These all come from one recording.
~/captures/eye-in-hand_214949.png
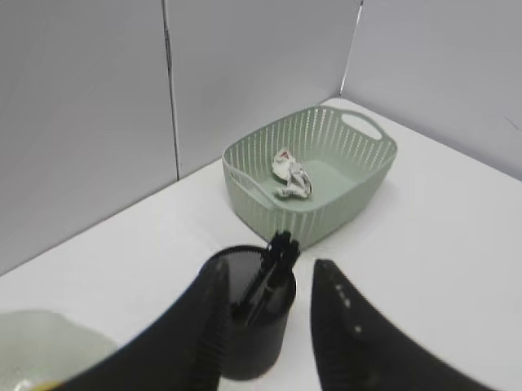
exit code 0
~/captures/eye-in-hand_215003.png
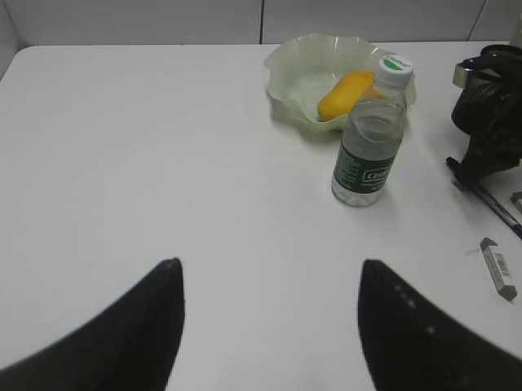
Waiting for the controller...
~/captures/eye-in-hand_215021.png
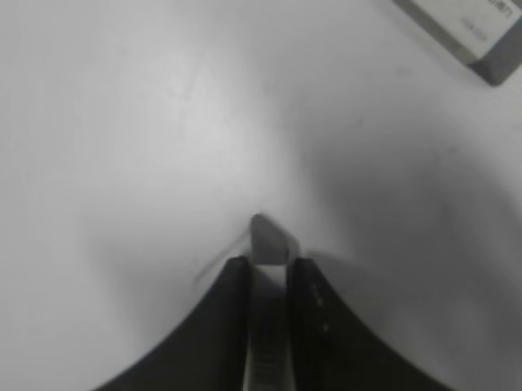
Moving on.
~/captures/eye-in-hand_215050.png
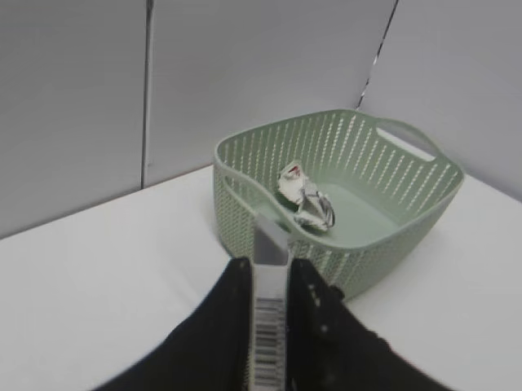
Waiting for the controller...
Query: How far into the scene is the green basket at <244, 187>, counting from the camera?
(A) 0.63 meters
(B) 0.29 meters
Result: (B)
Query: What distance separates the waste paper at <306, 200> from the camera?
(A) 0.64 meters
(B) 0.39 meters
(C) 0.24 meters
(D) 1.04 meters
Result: (B)
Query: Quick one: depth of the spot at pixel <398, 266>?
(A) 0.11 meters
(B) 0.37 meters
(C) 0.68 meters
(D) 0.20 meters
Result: (B)
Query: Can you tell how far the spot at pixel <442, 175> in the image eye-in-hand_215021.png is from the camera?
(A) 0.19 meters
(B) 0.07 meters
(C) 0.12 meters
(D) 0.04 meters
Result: (C)
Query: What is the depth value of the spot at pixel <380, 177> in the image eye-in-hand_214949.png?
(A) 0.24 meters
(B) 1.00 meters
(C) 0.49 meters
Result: (C)
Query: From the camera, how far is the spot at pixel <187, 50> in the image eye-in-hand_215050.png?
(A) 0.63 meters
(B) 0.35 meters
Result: (B)
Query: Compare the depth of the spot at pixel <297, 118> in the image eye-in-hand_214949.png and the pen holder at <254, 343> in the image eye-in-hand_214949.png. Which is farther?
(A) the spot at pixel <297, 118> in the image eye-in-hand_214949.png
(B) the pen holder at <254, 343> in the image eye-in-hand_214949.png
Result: (A)
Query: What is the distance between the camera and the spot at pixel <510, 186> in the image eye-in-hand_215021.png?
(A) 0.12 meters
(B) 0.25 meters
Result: (A)
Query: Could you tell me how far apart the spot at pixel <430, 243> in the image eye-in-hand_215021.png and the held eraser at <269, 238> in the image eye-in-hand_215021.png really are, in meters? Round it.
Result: 0.05 meters
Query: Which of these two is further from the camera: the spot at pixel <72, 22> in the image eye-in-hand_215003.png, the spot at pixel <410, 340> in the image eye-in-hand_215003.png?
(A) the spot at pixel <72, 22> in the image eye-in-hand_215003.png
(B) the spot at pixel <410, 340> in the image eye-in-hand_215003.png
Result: (A)
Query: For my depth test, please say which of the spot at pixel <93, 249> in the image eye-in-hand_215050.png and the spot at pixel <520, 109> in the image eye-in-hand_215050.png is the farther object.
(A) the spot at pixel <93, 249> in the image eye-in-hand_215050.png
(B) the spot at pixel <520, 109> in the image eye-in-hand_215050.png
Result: (B)
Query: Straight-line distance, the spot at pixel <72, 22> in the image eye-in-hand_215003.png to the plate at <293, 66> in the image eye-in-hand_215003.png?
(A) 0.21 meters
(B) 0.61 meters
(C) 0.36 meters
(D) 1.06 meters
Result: (C)
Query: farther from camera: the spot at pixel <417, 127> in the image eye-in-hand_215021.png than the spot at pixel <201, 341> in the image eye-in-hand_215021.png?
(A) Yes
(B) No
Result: (A)
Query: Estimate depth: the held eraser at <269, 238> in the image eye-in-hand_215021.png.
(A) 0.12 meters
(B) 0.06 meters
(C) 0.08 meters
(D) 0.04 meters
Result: (A)
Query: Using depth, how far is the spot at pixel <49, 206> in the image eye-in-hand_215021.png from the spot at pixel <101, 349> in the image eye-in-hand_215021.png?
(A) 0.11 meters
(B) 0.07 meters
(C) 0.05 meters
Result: (C)
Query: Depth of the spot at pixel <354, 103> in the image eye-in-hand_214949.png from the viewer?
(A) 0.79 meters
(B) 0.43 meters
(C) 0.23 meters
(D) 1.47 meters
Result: (A)
